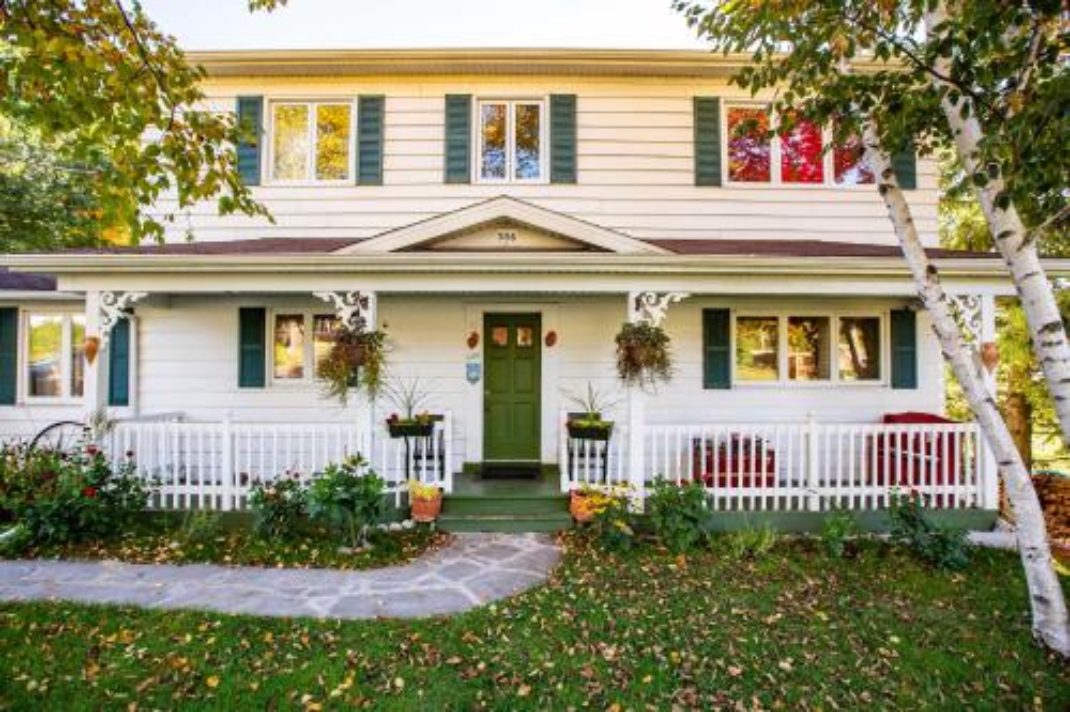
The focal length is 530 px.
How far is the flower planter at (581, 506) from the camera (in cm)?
592.4
